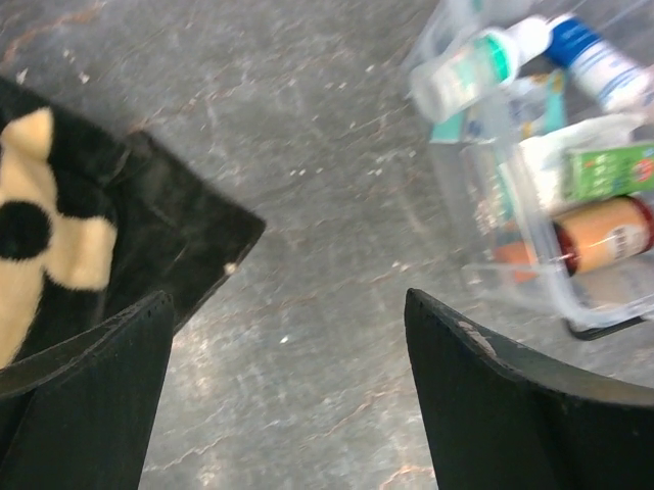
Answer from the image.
Query: Depth reading at point (x=392, y=23), in cm? Tell me briefly.
Result: Estimated at 36.3 centimeters.
Query: Kindly provide the distance between point (x=608, y=57) and point (x=50, y=408). Give it in cm. Tell me briefly.
Result: Straight line: 38.8 centimeters.
Query: I'd like to know how much farther point (x=608, y=57) is than point (x=50, y=408) from where the camera is. Give it in cm. Tell me briefly.
Result: That's about 25.7 centimeters.
Query: how far point (x=513, y=402) from point (x=3, y=469)
Give it in cm. Tell me briefly.
Result: approx 8.1 centimeters
Query: Taking depth into account, what's the distance between point (x=392, y=23) and point (x=387, y=336), in cm? Tell me briefly.
Result: Roughly 25.2 centimeters.
Query: Compare the depth of point (x=513, y=402) and point (x=200, y=92); which is closer to the camera? Tell me briefly.
Result: Point (x=513, y=402) sits closer.
